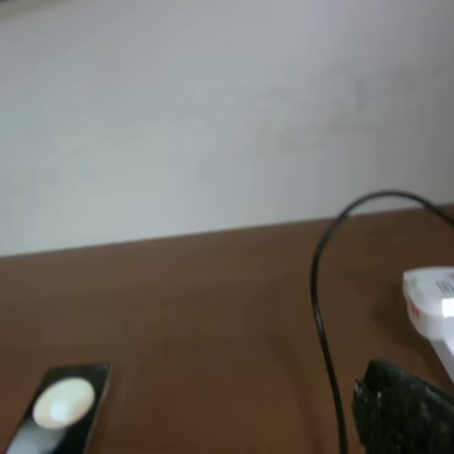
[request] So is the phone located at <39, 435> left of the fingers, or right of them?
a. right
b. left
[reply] b
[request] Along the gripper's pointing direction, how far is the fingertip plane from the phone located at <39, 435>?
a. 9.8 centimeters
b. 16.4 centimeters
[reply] b
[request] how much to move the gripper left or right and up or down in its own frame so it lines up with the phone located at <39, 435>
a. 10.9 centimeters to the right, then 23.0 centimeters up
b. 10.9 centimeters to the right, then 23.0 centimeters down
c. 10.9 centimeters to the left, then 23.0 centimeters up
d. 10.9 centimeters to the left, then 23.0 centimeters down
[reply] d
